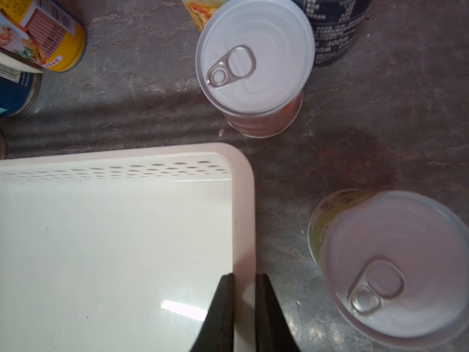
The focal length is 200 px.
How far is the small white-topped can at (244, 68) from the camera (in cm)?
12.9
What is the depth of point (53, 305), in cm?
20.7
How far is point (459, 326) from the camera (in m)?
0.099
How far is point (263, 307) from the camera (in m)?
0.071
